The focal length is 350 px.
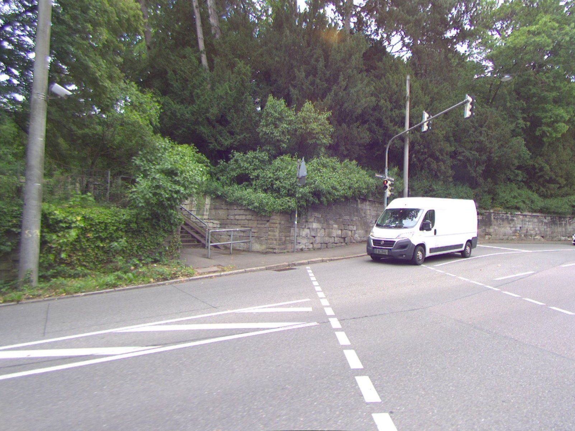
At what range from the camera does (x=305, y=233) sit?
15.0m

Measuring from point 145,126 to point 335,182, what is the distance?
26.4ft

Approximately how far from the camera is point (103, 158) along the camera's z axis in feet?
42.4

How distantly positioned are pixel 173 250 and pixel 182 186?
1.91 meters

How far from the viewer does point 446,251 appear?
15841 millimetres

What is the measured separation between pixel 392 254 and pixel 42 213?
1162 cm

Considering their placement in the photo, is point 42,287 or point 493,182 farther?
point 493,182

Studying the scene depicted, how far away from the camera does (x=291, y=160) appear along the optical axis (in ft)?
49.5

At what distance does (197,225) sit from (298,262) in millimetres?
5709

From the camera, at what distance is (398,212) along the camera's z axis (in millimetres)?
14674

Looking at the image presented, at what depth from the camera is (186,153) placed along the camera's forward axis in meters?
12.2

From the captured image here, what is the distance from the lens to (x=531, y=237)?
25594 mm

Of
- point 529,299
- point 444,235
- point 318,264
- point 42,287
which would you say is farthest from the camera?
point 444,235

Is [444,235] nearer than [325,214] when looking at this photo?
Yes

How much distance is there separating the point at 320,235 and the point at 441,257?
5.06 metres

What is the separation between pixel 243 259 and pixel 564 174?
3307 centimetres

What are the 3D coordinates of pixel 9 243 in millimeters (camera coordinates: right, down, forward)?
(-6661, 653, 9007)

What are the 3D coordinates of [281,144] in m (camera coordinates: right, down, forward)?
(-0.27, -3.11, 16.33)

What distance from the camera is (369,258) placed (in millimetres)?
13044

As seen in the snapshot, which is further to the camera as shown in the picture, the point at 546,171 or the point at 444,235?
the point at 546,171

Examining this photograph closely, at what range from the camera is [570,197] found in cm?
2902

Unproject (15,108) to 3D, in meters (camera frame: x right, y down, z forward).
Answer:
(-9.61, -3.64, 13.33)

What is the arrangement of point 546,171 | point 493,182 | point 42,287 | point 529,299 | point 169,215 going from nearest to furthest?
point 529,299 < point 42,287 < point 169,215 < point 493,182 < point 546,171
